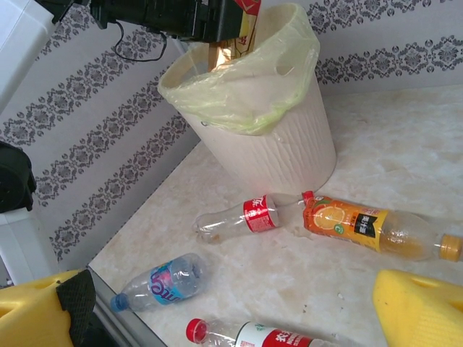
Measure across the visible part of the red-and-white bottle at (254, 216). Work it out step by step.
Real size: about 6.1 cm
Opposite edges: (250, 200), (259, 232)
Size in the image = sqrt((259 - 250)^2 + (232 - 200)^2) = 33 px
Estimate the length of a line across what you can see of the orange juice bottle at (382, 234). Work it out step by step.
Real size: about 5.8 cm
Opposite edges: (378, 251), (388, 210)
Size in the image = sqrt((388 - 378)^2 + (251 - 210)^2) = 42 px
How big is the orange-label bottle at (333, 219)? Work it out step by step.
Real size: about 11.4 cm
Opposite edges: (304, 213), (380, 230)
Size in the image = sqrt((380 - 304)^2 + (230 - 213)^2) = 78 px
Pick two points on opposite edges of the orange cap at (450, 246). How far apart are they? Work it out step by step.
Real size: about 2.8 cm
Opposite edges: (448, 259), (453, 237)
Size in the image = sqrt((453 - 448)^2 + (259 - 237)^2) = 23 px
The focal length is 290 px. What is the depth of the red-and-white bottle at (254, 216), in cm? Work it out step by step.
Distance from the camera = focal length * real size / size in the image = 290 * 6.1 / 33 = 53.6 cm
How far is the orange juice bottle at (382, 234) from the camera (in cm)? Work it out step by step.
Distance from the camera = focal length * real size / size in the image = 290 * 5.8 / 42 = 40.0 cm
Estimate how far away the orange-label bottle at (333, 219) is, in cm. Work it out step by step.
Distance from the camera = focal length * real size / size in the image = 290 * 11.4 / 78 = 42.4 cm
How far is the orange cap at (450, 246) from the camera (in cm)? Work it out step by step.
Distance from the camera = focal length * real size / size in the image = 290 * 2.8 / 23 = 35.3 cm
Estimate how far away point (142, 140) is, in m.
0.89
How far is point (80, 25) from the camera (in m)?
0.72
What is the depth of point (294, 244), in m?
0.49
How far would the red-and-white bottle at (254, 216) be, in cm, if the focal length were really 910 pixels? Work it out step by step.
Distance from the camera = focal length * real size / size in the image = 910 * 6.1 / 33 = 168.2 cm
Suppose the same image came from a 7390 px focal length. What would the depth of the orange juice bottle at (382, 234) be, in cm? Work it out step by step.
Distance from the camera = focal length * real size / size in the image = 7390 * 5.8 / 42 = 1020.5 cm
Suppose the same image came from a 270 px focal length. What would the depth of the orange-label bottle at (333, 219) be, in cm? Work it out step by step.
Distance from the camera = focal length * real size / size in the image = 270 * 11.4 / 78 = 39.5 cm
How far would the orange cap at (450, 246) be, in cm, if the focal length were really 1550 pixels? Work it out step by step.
Distance from the camera = focal length * real size / size in the image = 1550 * 2.8 / 23 = 188.7 cm
